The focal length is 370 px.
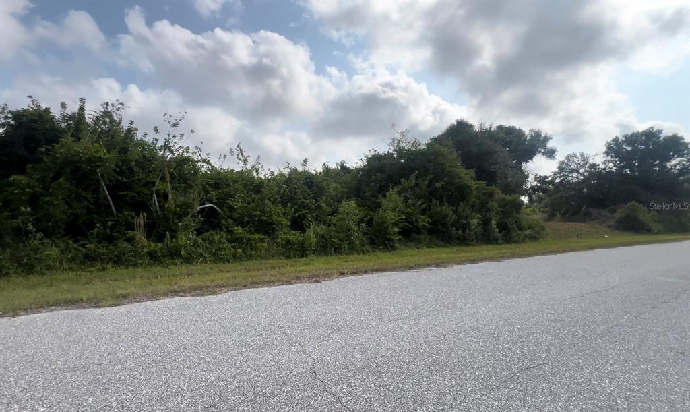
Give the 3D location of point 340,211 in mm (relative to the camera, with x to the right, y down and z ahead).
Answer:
(-171, 210, 14367)

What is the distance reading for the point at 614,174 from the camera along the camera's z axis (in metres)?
47.3

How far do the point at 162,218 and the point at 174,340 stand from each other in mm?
8467

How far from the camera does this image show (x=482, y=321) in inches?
198

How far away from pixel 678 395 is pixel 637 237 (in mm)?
31755

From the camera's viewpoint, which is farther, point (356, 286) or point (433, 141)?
point (433, 141)

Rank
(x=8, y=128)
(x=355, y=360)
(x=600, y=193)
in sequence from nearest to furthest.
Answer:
(x=355, y=360) → (x=8, y=128) → (x=600, y=193)

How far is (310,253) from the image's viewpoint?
12406 mm

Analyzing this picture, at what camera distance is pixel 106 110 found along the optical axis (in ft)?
41.5

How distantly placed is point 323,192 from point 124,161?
779 cm

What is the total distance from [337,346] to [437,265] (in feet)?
23.2

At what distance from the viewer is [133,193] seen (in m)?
11.6

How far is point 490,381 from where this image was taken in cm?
332

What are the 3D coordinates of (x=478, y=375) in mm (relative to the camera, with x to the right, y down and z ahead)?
(1242, 1578, 3434)

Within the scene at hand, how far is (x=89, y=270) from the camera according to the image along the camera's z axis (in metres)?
9.22

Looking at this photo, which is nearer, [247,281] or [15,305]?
[15,305]

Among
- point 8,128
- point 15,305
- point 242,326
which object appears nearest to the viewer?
point 242,326

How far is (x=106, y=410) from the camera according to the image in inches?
110

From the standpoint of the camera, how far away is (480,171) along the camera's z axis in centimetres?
3106

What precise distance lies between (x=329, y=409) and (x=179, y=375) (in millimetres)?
1453

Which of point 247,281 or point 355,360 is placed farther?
point 247,281

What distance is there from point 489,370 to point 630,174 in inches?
2178

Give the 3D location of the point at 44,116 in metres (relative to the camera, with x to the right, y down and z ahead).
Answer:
(-9.42, -2.80, 11.52)
